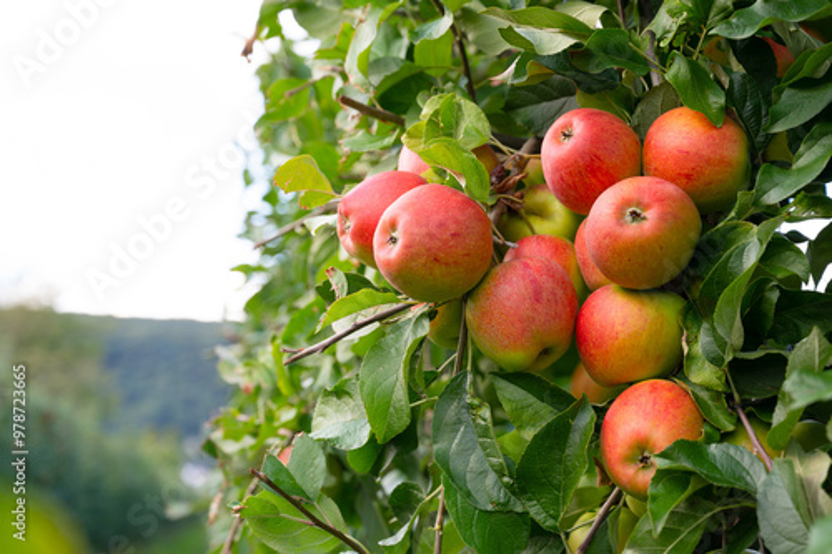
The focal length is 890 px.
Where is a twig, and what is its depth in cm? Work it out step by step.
Position in the image: (346, 333)
Edge pixels: (283, 363), (411, 305)
Size in the image = sqrt((411 - 283)^2 + (363 - 305)^2) = 141 px
Real size: about 9.9 cm
Depth = focal length * real size / size in the image = 890 * 9.9 / 141 = 62.5 cm
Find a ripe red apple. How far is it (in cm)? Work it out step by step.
Position in the image: (644, 431)
Edge pixels: (611, 478), (678, 385)
Size in the image = sqrt((678 - 611)^2 + (478 - 385)^2) = 115 px
Real size: about 7.0 cm
Depth = focal length * real size / size in the image = 890 * 7.0 / 115 = 54.2 cm
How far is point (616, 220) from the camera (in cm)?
55.7
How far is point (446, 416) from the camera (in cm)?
59.3
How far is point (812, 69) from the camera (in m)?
0.548
